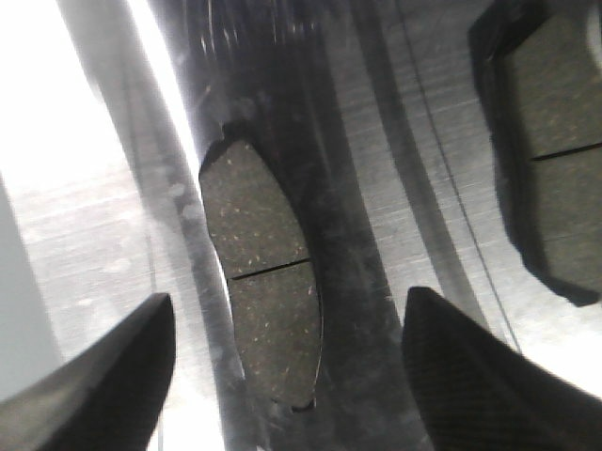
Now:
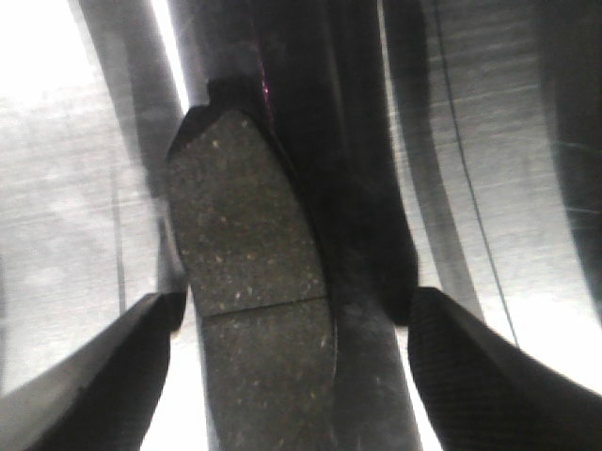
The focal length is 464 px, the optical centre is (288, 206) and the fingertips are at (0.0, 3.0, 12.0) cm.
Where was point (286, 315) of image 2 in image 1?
[283, 274]
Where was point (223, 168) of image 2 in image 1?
[235, 176]
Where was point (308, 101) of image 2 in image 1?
[287, 132]
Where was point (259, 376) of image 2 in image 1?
[268, 319]
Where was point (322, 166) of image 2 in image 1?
[300, 173]
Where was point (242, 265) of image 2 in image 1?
[251, 240]
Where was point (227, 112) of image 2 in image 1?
[235, 141]
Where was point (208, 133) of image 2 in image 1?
[224, 155]
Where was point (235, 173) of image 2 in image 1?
[243, 179]
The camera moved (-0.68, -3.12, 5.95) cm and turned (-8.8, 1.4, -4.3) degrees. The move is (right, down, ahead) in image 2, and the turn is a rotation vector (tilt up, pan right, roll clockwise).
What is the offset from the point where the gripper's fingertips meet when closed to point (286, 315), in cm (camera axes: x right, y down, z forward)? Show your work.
Match in image 1: (283, 274)
Lens distortion: small
With the camera's turn undone = (283, 274) rotated by (8.8, -1.4, 4.3) degrees = (269, 201)
Shift in y = 201 − 315 = -114 px
Pixels from centre = 201 − 206 = -5 px
Depth = (focal length × move down − pixels from centre × move ahead) / shift = (464 × (-3.12) − (-5) × 5.95) / (-114) = (-1447.68 − (-29.75)) / (-114) = -1417.93 / (-114) = 12.4 cm
Right of the camera = (x − centre x) × depth / focal length = (286 − 288) × 12.4 / 464 = -0.1 cm
Down from the camera = (y − centre y) × depth / focal length = (315 − 206) × 12.4 / 464 = 2.9 cm
Offset = (right, down, depth) − fingertips = (-0.1, 2.9, 12.4) − (0.0, 3.0, 12.0) = (-0.1, -0.1, 0.4) cm
Between the fingers? yes
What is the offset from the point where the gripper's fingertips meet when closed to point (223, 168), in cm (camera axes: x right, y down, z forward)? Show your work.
Match in image 1: (235, 176)
Lens distortion: small
With the camera's turn undone = (235, 176) rotated by (8.8, -1.4, 4.3) degrees = (227, 99)
Shift in y = 99 − 168 = -69 px
Pixels from centre = 99 − 206 = -107 px
Depth = (focal length × move down − pixels from centre × move ahead) / shift = (464 × (-3.12) − (-107) × 5.95) / (-69) = (-1447.68 − (-636.65)) / (-69) = -811.03 / (-69) = 11.8 cm
Right of the camera = (x − centre x) × depth / focal length = (223 − 288) × 11.8 / 464 = -1.7 cm
Down from the camera = (y − centre y) × depth / focal length = (168 − 206) × 11.8 / 464 = -1.0 cm
Offset = (right, down, depth) − fingertips = (-1.7, -1.0, 11.8) − (0.0, 3.0, 12.0) = (-1.7, -4.0, -0.2) cm
Between the fingers? no
